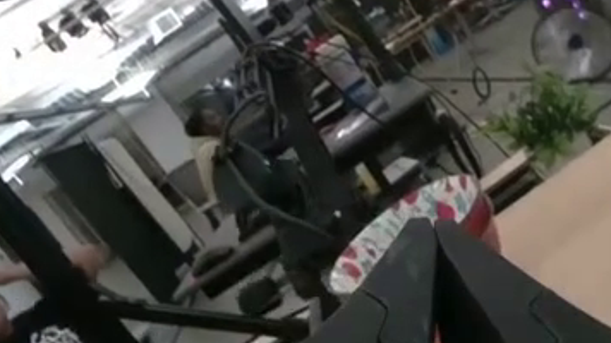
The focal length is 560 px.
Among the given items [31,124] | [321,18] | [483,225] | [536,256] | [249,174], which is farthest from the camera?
[31,124]

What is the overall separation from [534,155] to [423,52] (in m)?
3.274

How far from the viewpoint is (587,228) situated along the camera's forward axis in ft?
1.147

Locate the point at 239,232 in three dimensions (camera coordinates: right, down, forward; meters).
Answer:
(-0.157, 0.149, 1.420)

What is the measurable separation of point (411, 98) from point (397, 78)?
342 mm

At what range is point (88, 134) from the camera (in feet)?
12.872

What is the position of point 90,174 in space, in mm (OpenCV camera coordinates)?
(-1304, 10, 3605)

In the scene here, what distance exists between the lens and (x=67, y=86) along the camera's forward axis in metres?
3.845

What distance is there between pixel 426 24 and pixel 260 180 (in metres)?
3.464

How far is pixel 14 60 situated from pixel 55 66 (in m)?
0.236

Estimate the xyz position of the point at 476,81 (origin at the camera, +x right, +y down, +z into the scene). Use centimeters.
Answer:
(119.8, -62.9, 374.9)

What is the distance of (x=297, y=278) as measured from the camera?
60.5 cm

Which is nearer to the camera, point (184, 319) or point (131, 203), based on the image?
point (184, 319)

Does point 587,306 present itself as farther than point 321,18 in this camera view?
No

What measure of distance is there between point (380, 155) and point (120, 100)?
3024 mm

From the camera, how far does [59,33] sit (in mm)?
3763

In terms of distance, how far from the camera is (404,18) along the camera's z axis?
380.3 cm

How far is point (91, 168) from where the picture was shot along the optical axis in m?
3.620

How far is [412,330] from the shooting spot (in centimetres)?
6.4

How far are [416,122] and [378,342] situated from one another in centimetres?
122.0

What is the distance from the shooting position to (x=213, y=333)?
0.880 meters

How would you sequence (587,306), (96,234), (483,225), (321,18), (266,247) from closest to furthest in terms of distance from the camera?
(587,306)
(483,225)
(266,247)
(321,18)
(96,234)
